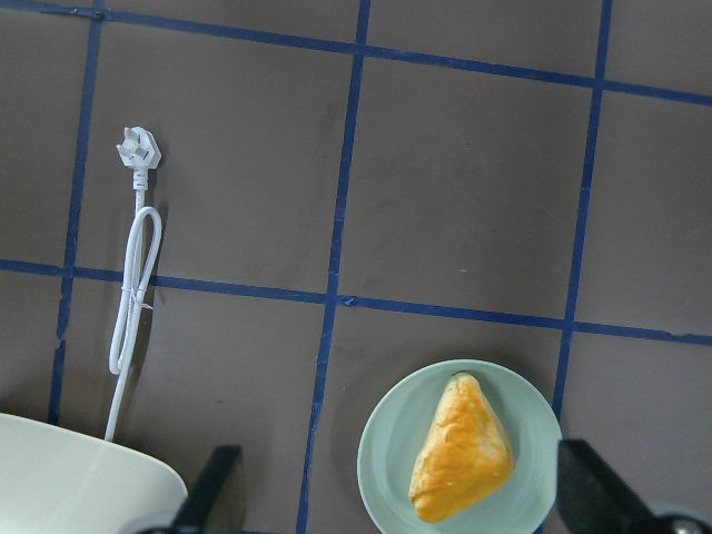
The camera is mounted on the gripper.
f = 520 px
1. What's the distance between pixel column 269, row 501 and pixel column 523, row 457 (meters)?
0.254 meters
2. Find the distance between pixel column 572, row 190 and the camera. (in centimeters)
50.9 centimeters
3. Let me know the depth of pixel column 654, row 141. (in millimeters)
512 millimeters
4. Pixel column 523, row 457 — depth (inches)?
20.2 inches
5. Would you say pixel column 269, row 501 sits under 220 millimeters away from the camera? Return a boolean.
False
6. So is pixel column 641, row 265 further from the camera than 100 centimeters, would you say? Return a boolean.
False
